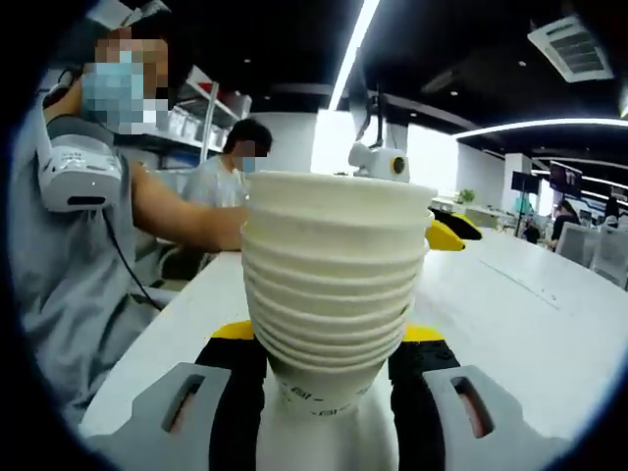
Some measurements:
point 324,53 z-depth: 2.31 m
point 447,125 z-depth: 4.19 m
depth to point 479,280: 0.30 m
